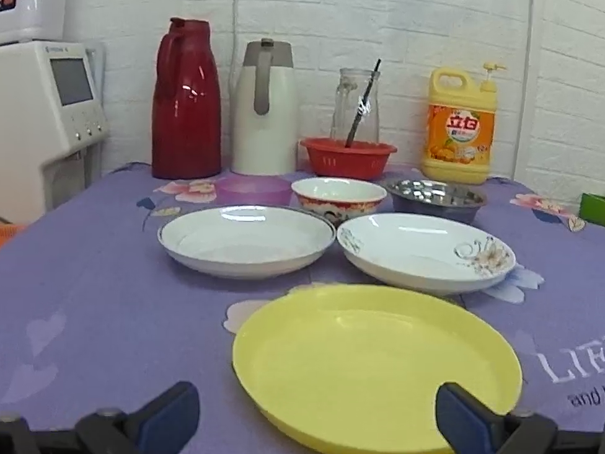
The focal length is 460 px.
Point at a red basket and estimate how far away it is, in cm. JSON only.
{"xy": [364, 160], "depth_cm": 81.3}
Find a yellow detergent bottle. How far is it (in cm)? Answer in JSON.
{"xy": [463, 112], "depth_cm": 86.4}
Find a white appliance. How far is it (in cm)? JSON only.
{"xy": [8, 123], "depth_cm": 64.4}
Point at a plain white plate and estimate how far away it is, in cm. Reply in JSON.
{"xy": [222, 241], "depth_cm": 46.7}
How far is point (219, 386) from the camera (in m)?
0.269
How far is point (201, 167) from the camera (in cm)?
81.0
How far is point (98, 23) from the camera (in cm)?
79.8
